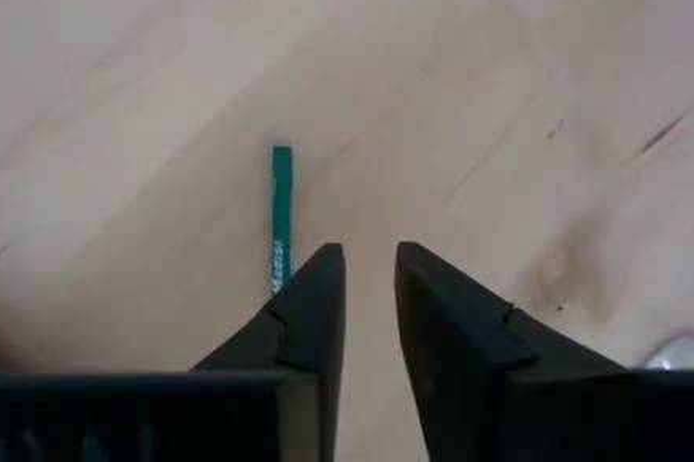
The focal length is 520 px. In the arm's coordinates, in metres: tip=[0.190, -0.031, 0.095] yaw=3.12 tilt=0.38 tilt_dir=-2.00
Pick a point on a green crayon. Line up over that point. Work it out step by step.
Green crayon: pixel (280, 215)
Going straight down, the gripper lands at: (304, 227)
Gap right in the image ≈ -0.010 m
Gap up in the image ≈ 0.005 m
Image right, in the arm's axes = (cos(yaw), sin(yaw)) = (cos(3.12), sin(3.12)) = (-1.000, 0.022)
Image up, in the arm's axes = (-sin(yaw), cos(yaw)) = (-0.022, -1.000)
Move = gap right · image right + gap up · image up = -0.010 · (-1.000, 0.022) + 0.005 · (-0.022, -1.000) = (0.010, -0.005) m
Goal = tip + move = (0.190, -0.031) + (0.010, -0.005) = (0.200, -0.036) m
Distance to move = √(0.010² + (-0.005)²) = 0.011 m
Already lined up (within 0.02 m)? 0.011 < 0.02, so yes
